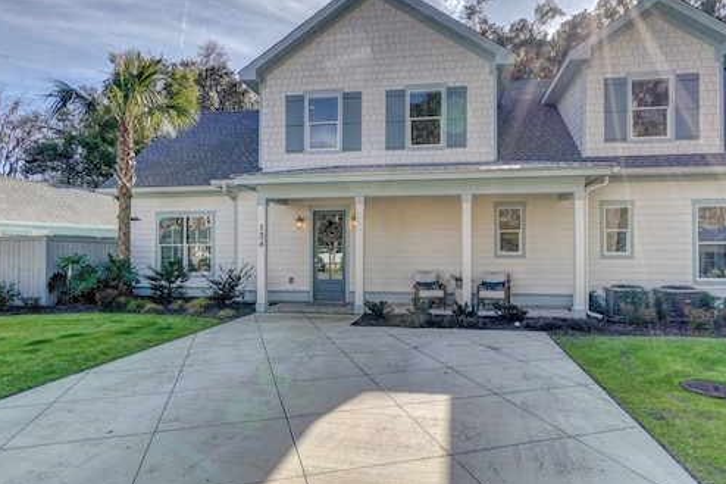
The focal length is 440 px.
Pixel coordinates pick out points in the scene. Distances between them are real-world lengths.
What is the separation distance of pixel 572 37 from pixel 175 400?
935 inches

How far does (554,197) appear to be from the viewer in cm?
1054

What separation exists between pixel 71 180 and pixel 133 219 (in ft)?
72.4

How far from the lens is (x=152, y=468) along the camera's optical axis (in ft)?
10.9

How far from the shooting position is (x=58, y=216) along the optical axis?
744 inches

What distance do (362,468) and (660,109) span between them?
10895mm

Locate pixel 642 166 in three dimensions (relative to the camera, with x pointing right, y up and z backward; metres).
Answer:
(6.29, 1.70, -9.80)

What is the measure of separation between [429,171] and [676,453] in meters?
6.44

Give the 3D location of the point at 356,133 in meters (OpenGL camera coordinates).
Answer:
(-0.17, 2.80, -11.09)

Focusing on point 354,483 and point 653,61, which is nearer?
point 354,483

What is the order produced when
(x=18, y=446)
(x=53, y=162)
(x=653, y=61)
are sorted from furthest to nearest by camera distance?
(x=53, y=162), (x=653, y=61), (x=18, y=446)

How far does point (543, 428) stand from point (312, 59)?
33.0 feet

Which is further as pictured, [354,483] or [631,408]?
[631,408]

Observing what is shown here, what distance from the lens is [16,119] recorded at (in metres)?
29.0

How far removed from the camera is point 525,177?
893 centimetres

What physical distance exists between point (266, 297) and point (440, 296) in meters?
4.13

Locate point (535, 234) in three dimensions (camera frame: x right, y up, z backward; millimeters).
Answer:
(4194, 200, -10684)

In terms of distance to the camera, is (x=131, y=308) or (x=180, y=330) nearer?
(x=180, y=330)

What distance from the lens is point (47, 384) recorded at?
17.5 ft

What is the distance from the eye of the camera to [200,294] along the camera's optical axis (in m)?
12.2

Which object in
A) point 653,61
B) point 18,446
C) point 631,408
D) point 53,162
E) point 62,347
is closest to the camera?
point 18,446

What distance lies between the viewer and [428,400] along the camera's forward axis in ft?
15.6

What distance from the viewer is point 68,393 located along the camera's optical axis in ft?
16.5
